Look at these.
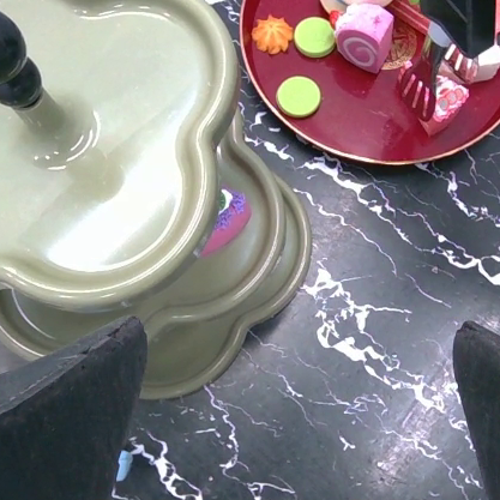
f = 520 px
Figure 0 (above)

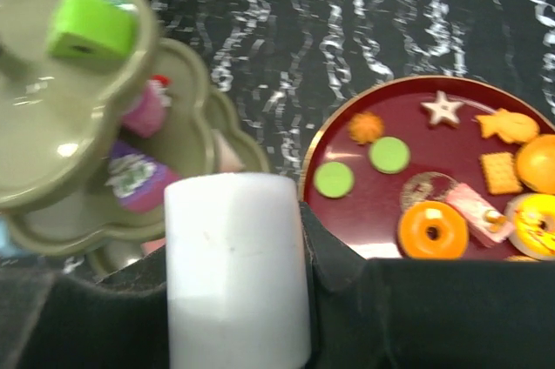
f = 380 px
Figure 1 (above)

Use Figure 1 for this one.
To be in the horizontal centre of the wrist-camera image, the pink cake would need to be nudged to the left.
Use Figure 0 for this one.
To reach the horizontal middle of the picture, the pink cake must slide left.
